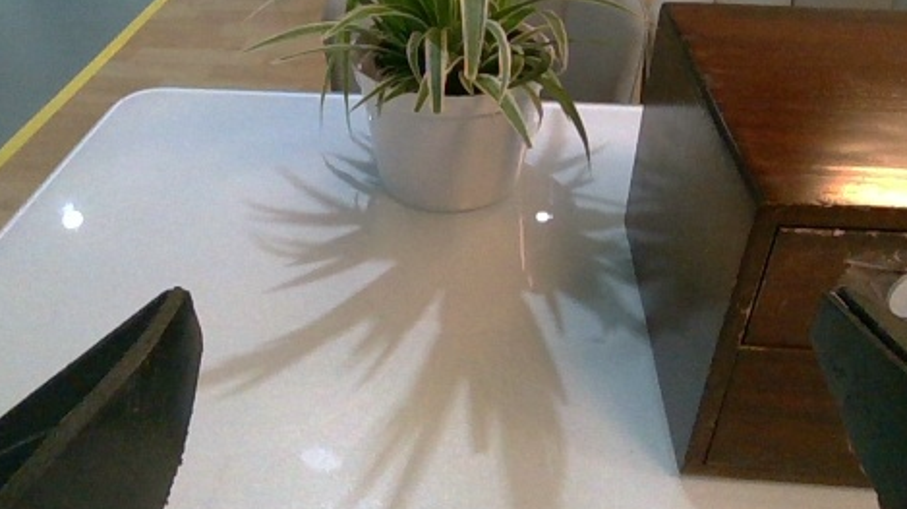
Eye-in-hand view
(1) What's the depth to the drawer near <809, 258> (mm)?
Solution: 358
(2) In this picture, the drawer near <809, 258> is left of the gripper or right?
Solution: right
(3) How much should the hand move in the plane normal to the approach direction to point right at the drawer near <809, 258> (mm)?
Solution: right 168 / down 154
